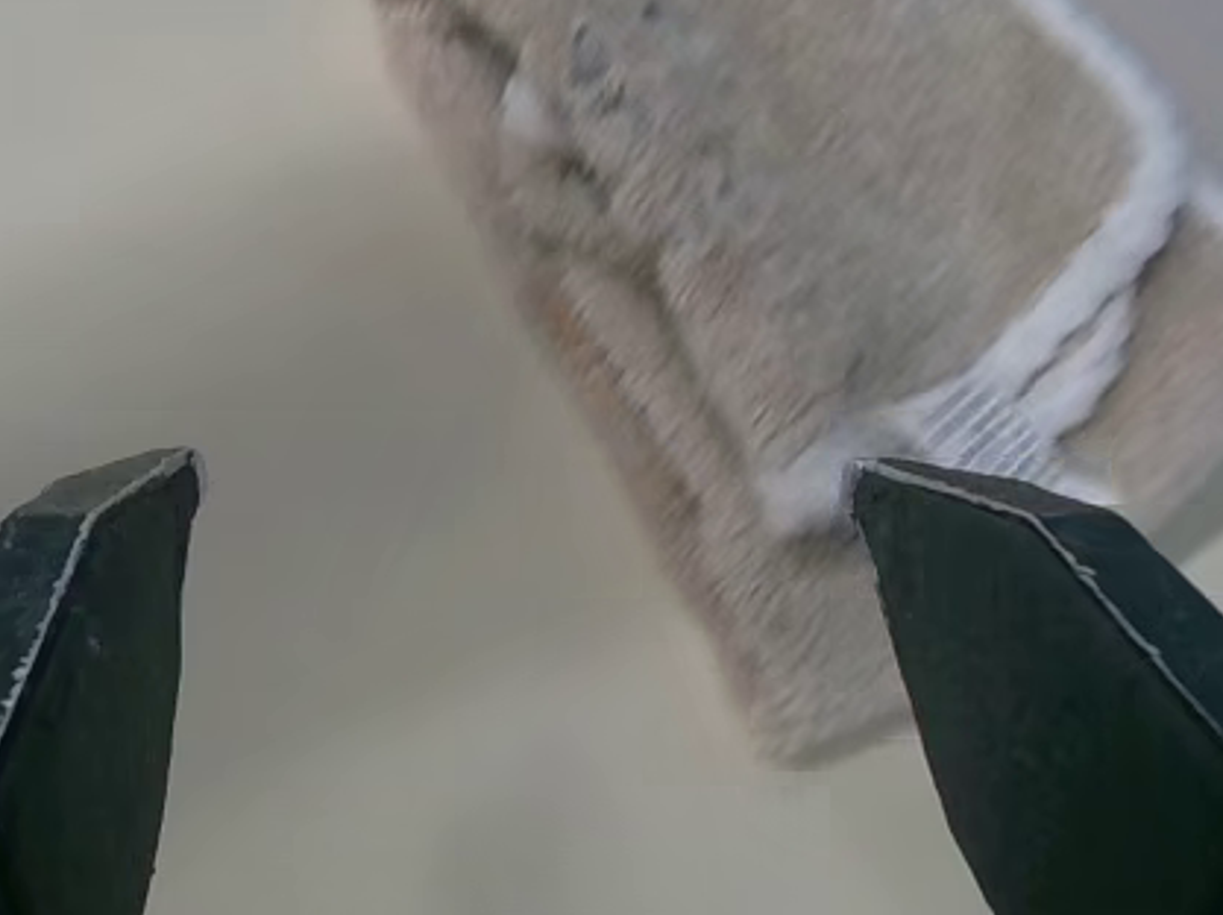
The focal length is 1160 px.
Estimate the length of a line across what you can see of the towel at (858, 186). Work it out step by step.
Real size ~ 11.6 cm
Opposite edges: (553, 354), (1116, 46)
Apparent size = sqrt((1116 - 553)**2 + (354 - 46)**2) = 642 px
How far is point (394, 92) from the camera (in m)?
0.214
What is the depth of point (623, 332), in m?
0.189
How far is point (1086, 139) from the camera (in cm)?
19.7
